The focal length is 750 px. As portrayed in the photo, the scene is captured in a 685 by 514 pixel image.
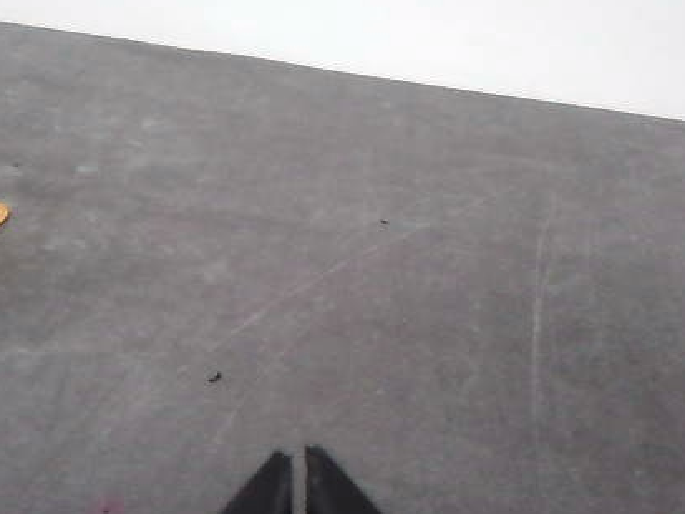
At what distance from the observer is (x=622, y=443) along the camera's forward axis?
1.026 ft

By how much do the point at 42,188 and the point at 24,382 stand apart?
171 mm

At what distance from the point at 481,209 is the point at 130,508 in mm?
311

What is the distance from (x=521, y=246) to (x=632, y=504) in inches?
7.64

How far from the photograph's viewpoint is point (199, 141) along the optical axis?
20.26 inches

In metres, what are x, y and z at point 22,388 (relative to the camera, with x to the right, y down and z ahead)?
(-0.125, 0.052, 0.285)

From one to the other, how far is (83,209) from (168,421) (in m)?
0.175

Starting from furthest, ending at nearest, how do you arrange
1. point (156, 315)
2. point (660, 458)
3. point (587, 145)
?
point (587, 145) > point (156, 315) > point (660, 458)

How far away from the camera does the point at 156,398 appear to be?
0.293m

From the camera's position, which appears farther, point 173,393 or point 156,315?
point 156,315

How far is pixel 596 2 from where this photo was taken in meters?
0.656

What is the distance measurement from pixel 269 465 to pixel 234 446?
184 millimetres

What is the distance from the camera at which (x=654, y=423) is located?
1.072 ft

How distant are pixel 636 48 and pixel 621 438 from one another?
1.503 ft

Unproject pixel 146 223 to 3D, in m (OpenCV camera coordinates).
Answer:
(-0.108, -0.019, 0.410)

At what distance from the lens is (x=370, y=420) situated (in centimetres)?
30.2

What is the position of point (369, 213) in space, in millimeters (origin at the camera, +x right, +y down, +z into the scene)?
(16, -27, 461)

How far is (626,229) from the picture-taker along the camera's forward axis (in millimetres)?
492

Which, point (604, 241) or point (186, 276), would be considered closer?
point (186, 276)

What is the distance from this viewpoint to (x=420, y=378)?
1.081ft

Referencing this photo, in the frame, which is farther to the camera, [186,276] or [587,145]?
[587,145]

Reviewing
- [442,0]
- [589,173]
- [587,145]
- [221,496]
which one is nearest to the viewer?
[221,496]

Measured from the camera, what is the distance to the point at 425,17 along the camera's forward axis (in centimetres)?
66.7
